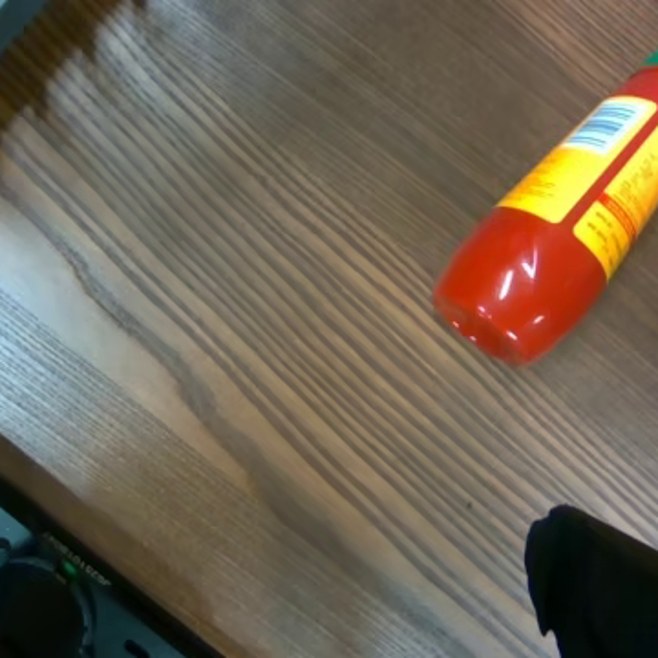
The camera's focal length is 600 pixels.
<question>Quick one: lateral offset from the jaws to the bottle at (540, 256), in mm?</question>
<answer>119 right</answer>
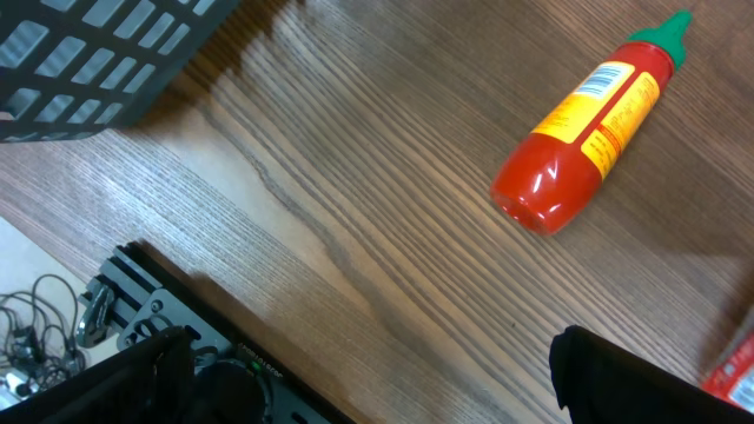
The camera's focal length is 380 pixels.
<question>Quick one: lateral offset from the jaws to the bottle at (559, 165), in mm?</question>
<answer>119 right</answer>
